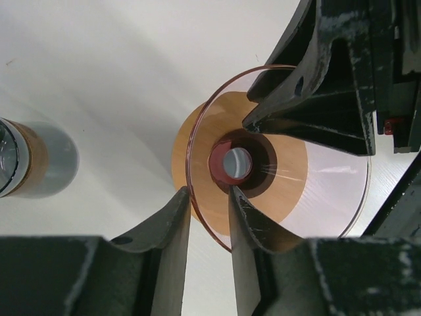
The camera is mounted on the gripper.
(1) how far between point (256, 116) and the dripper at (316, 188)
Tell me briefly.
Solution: Somewhere around 9.4 cm.
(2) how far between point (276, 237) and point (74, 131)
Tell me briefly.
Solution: Somewhere around 31.2 cm.
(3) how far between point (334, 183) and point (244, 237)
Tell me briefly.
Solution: Somewhere around 15.1 cm.
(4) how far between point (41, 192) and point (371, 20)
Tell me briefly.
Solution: Somewhere around 35.2 cm.
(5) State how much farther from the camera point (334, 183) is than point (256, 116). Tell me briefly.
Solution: Looks like 4.2 cm.
